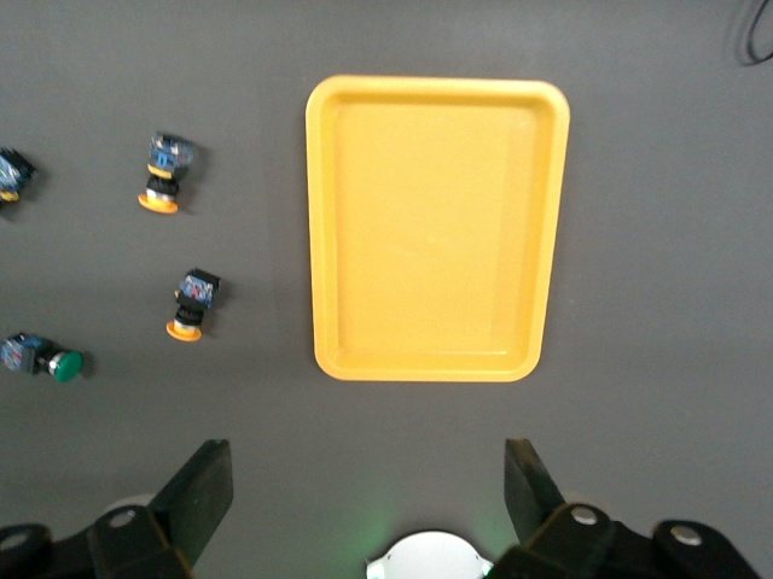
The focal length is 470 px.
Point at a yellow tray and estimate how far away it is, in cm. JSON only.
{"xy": [435, 229], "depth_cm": 53.0}
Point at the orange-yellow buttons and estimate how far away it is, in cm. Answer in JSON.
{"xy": [163, 173], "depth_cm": 47.9}
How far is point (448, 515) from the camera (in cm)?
66.1
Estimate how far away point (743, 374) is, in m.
0.591
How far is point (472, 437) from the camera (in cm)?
61.9
